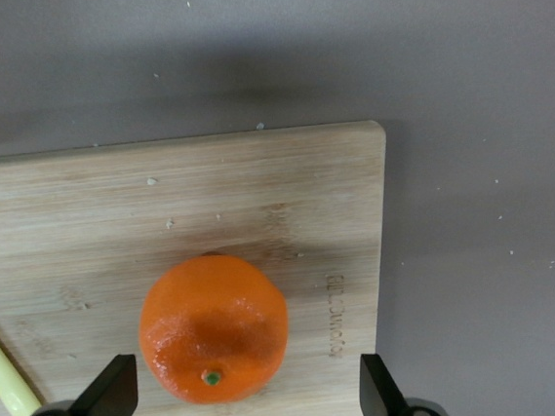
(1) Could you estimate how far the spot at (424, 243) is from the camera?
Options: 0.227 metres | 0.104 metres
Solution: 0.227 metres
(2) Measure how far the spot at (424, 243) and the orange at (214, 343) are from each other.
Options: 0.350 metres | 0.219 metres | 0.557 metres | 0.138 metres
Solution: 0.138 metres
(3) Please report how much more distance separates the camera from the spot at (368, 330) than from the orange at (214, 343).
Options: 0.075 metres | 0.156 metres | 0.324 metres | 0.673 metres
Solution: 0.075 metres
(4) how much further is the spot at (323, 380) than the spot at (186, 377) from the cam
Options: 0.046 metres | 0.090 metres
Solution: 0.090 metres
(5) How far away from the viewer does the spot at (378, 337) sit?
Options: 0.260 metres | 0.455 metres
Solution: 0.260 metres
